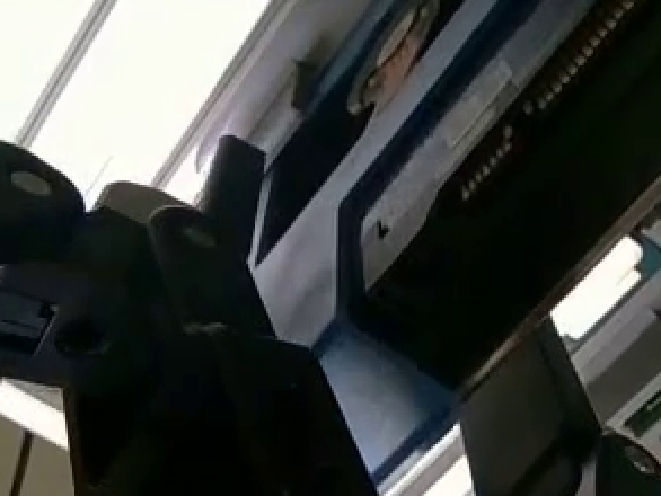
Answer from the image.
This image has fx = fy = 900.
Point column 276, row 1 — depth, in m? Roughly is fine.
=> approx. 0.25m
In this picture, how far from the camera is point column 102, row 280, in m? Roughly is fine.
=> approx. 0.10m
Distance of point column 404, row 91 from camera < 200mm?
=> yes
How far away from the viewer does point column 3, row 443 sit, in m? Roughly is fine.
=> approx. 0.31m
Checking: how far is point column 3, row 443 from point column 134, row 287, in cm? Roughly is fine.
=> approx. 23cm
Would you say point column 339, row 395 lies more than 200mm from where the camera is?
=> no
